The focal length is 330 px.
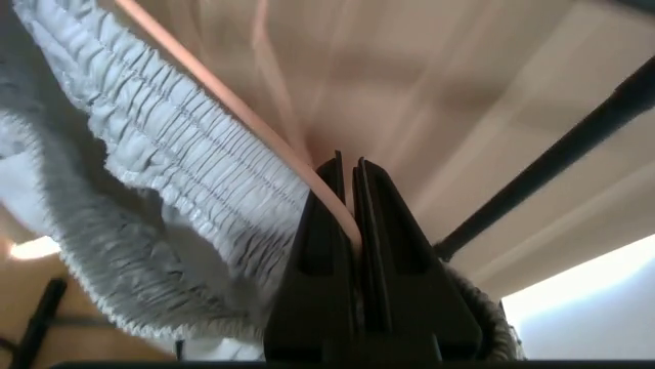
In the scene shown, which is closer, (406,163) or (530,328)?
(406,163)

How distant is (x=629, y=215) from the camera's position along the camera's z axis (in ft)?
2.35

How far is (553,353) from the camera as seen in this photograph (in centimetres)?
92.6

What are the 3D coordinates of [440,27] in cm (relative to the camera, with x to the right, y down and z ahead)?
(14.8, -20.6, 42.7)

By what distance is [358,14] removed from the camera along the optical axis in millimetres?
406

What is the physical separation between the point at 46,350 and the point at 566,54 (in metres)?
1.23

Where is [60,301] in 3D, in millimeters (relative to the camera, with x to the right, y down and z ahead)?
(-692, 301, 844)

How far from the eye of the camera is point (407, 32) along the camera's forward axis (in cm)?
43.1

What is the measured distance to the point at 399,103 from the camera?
53.8cm

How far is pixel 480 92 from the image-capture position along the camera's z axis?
52.7 centimetres

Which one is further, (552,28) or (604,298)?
(604,298)

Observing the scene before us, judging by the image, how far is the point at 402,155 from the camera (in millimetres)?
656

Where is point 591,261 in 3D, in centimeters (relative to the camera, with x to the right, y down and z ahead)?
(69.4, 20.0, 85.8)

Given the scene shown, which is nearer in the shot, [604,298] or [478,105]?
[478,105]

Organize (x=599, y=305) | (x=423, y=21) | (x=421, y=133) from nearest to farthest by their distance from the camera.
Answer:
(x=423, y=21) < (x=421, y=133) < (x=599, y=305)

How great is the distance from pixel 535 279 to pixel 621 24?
799mm

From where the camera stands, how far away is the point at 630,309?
777 mm

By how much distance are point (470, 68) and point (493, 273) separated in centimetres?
76.9

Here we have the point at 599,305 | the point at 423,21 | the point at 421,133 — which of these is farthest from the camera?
the point at 599,305

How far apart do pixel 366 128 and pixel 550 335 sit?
86.5 centimetres

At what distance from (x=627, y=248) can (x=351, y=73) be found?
811 mm

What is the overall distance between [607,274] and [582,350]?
0.22 m

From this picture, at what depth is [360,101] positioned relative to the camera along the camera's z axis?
1.748ft
